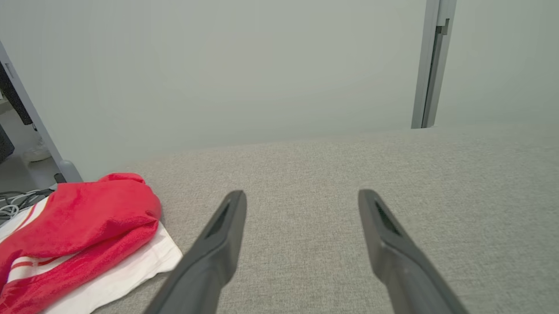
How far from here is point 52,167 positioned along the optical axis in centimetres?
142.7

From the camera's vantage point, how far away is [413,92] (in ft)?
2.256

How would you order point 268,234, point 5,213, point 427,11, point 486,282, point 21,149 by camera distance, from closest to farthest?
point 486,282 < point 268,234 < point 427,11 < point 5,213 < point 21,149

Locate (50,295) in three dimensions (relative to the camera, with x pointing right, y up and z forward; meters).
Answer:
(-0.168, -0.102, 0.210)

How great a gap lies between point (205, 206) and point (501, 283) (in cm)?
27.4

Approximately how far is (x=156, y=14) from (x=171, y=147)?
0.316 m

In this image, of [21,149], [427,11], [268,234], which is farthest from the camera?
[21,149]

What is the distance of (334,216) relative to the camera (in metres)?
0.261

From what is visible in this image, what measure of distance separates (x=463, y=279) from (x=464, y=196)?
0.339 feet

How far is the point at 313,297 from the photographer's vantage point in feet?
0.629

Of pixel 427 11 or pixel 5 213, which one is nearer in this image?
pixel 427 11

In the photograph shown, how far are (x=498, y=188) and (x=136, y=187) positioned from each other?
1.213 feet

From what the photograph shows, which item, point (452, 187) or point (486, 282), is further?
point (452, 187)

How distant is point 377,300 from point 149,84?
2.316 ft

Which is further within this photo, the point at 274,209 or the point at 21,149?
the point at 21,149

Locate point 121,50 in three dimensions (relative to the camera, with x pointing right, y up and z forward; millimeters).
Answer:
(-354, 238, 683)

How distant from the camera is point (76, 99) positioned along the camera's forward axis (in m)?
0.743

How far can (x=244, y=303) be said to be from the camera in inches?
7.77

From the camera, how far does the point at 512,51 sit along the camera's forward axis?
2.073ft

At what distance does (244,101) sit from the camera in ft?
2.375

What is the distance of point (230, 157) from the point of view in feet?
1.385

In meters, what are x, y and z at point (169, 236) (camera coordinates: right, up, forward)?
(-0.103, -0.076, 0.271)

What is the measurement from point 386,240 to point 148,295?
212mm
